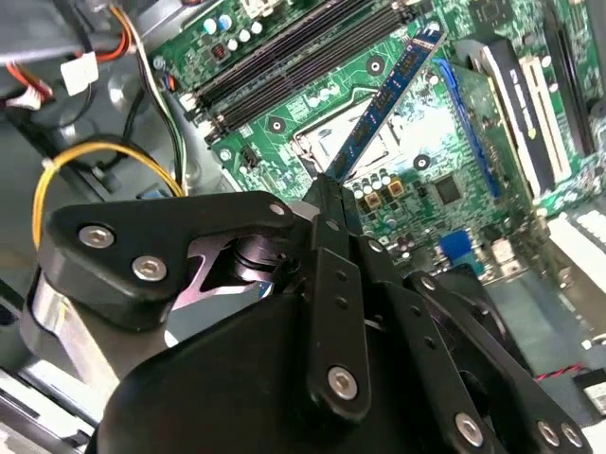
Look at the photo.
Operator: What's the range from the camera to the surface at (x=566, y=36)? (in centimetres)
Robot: Roughly 21.4 cm.
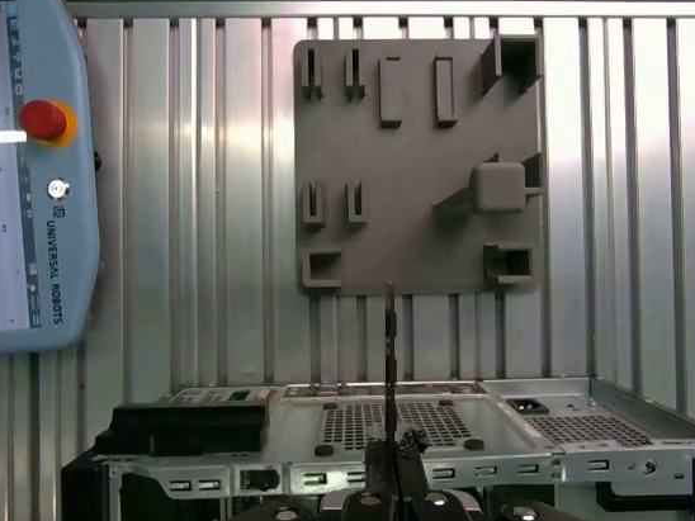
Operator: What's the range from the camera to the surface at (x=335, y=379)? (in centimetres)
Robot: Roughly 42.7 cm.
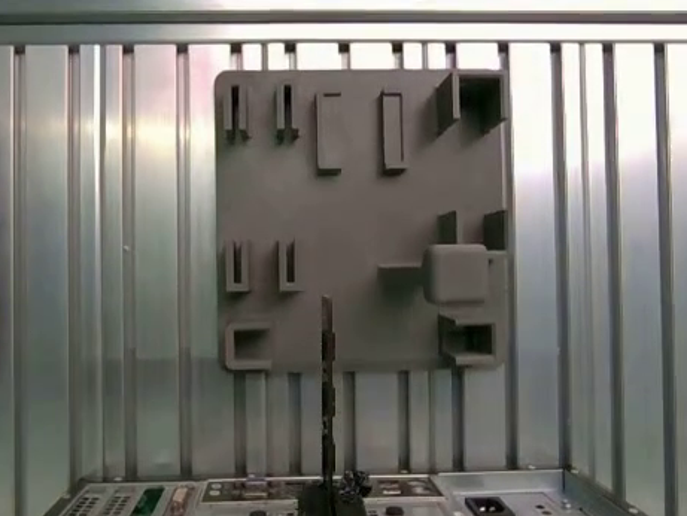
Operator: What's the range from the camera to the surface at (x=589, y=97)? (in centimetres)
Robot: Roughly 45.8 cm.
